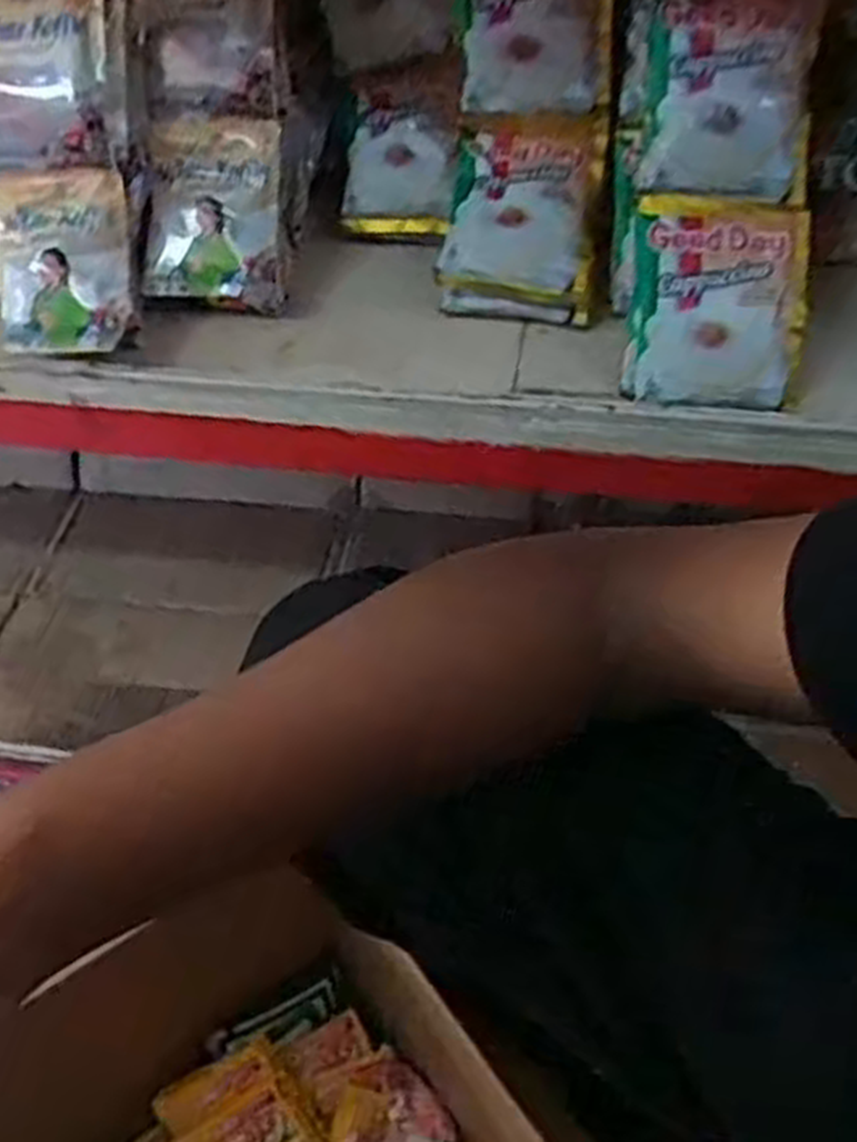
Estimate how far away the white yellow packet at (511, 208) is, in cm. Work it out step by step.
Endpoints: (521, 117), (522, 320)
True span ≈ 12.7 cm
Span in the image = √((522 − 521)² + (320 − 117)²) = 203 px
Focal length ≈ 1090 px
Depth = focal length × true span ÷ span in the image = 1090 × 12.7 ÷ 203 = 68.2 cm
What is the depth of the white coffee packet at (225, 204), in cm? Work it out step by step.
Endpoints: (216, 118), (216, 306)
True span ≈ 11.7 cm
Span in the image = 306 − 118 = 188 px
Depth = focal length × true span ÷ span in the image = 1090 × 11.7 ÷ 188 = 67.8 cm
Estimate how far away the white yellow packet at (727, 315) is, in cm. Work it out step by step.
Endpoints: (712, 198), (712, 406)
True span ≈ 11.5 cm
Span in the image = 406 − 198 = 208 px
Depth = focal length × true span ÷ span in the image = 1090 × 11.5 ÷ 208 = 60.3 cm
